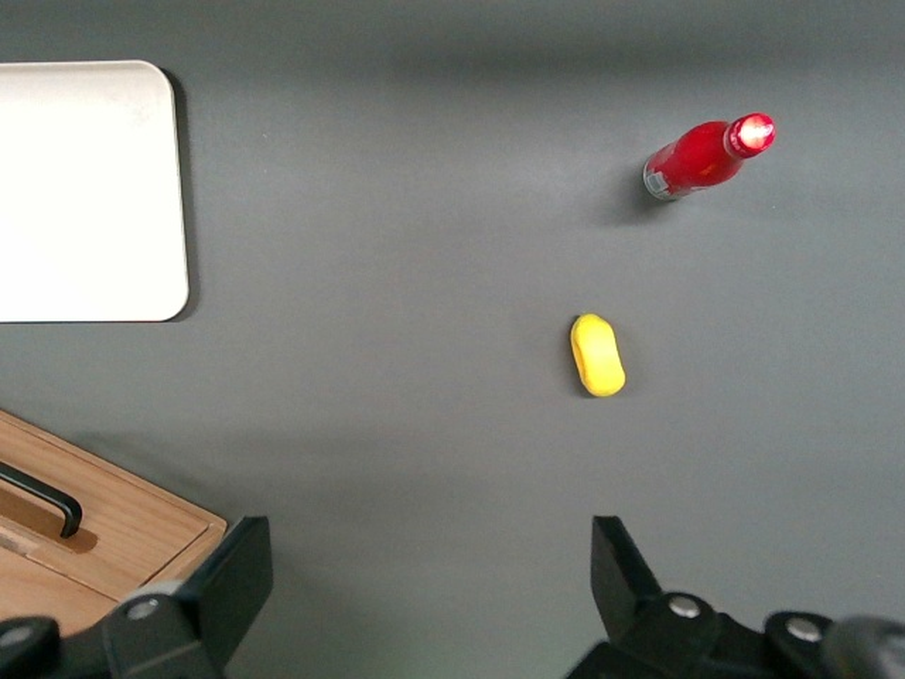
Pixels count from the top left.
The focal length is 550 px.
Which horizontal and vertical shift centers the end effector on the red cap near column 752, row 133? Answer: Adjust 0.212 meters to the right and 0.167 meters up.
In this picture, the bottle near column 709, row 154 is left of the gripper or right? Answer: Right, that's it.
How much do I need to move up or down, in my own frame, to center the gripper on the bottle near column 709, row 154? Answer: Just 0.161 meters up.
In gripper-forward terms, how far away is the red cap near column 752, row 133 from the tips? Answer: It's 0.244 meters.
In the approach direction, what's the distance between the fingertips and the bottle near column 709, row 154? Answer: The bottle near column 709, row 154: 0.286 meters.
